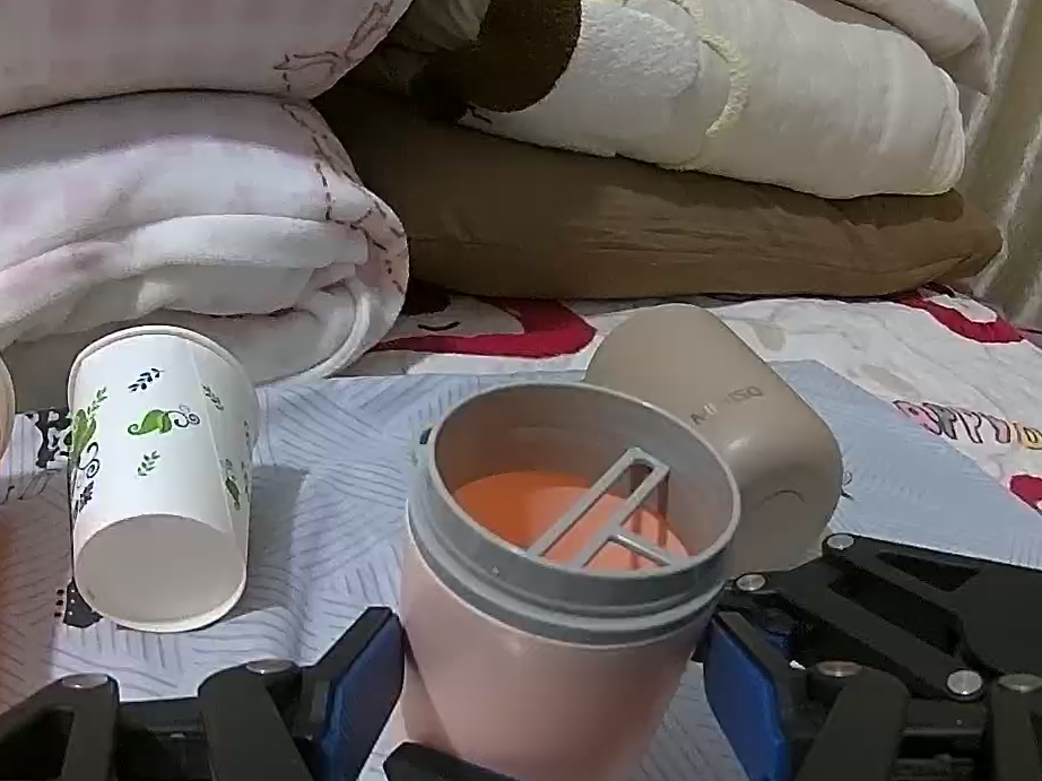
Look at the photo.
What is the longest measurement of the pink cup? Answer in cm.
about 7.5 cm
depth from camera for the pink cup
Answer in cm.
about 13.1 cm
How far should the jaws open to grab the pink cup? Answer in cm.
about 5.2 cm
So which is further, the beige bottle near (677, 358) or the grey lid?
the beige bottle
